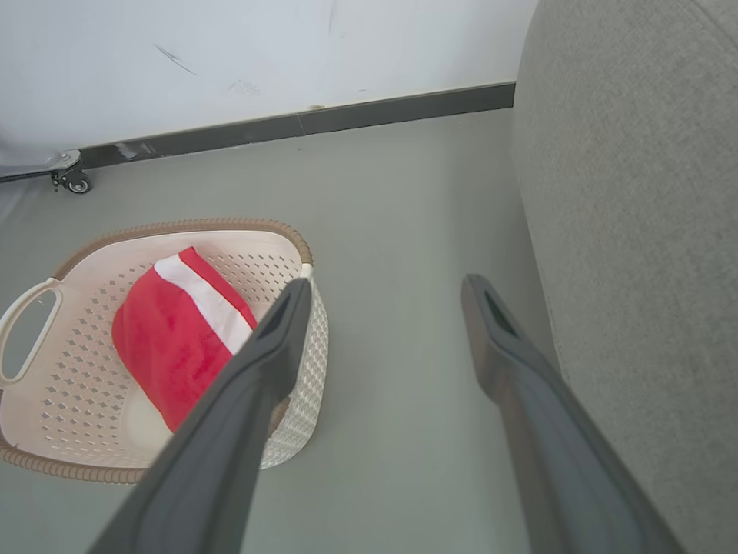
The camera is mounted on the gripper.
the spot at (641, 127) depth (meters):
0.174
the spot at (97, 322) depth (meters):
0.426
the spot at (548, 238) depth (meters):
0.288
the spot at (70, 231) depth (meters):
0.666
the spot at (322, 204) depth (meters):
0.595
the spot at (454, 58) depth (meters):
0.568
